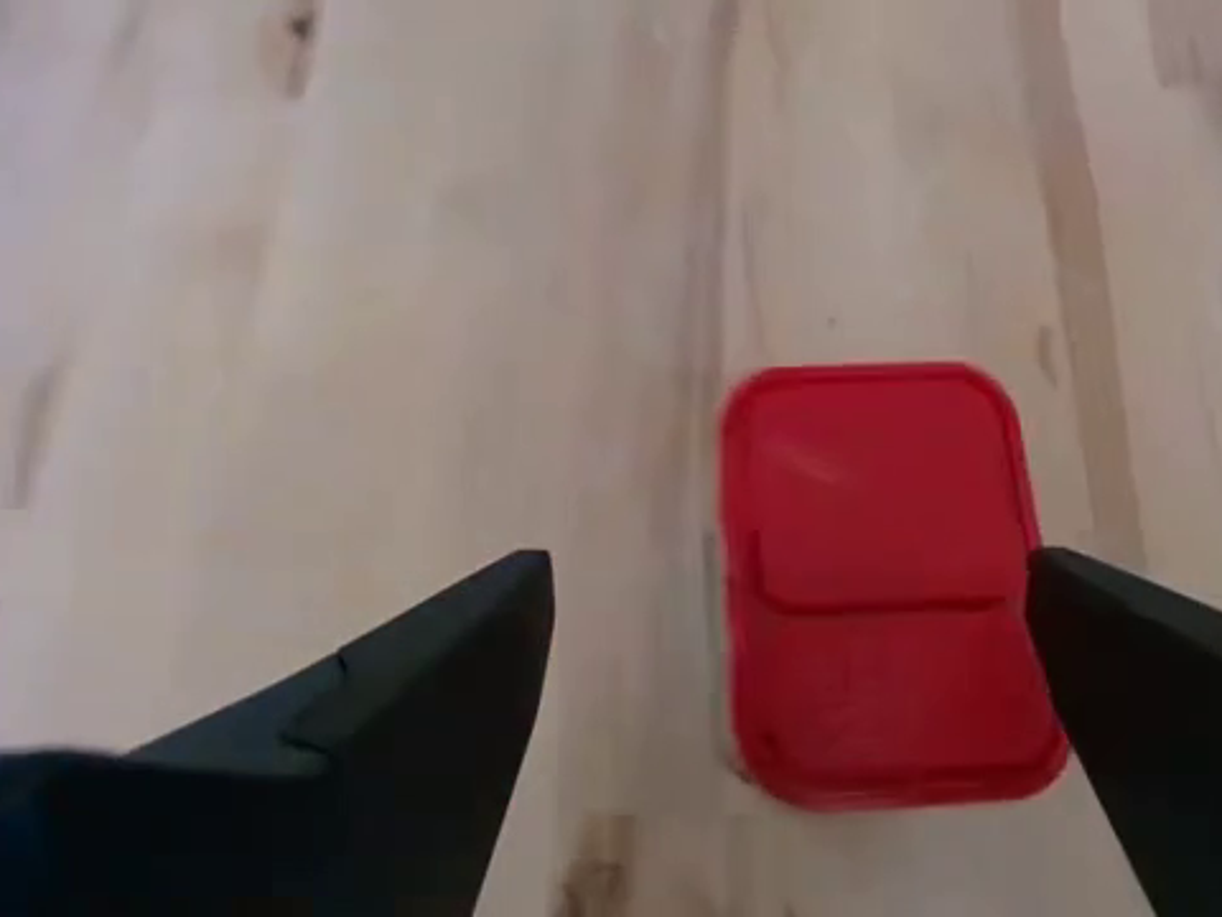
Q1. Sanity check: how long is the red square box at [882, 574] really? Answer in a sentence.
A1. In real life, the red square box at [882, 574] is about 0.065 meters long.

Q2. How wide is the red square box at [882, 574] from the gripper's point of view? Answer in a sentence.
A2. The real width of the red square box at [882, 574] is roughly 0.042 meters.

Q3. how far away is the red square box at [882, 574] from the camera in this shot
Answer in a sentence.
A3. From the lens, the red square box at [882, 574] is about 0.116 meters away.

